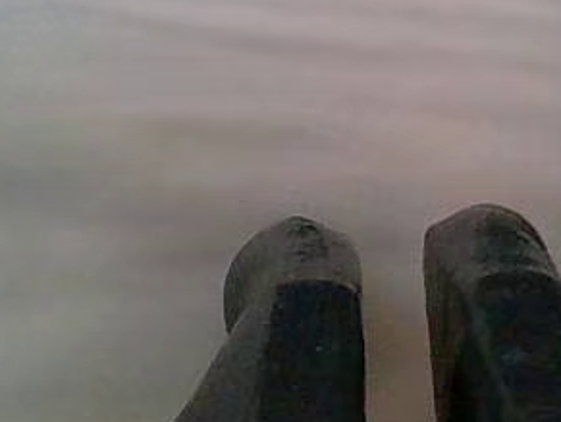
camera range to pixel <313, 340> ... 7cm
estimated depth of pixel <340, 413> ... 6cm
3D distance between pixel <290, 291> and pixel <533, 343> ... 2cm
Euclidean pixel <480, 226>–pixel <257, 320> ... 3cm
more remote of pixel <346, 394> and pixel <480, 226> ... pixel <480, 226>
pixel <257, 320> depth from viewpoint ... 7cm
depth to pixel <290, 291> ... 7cm
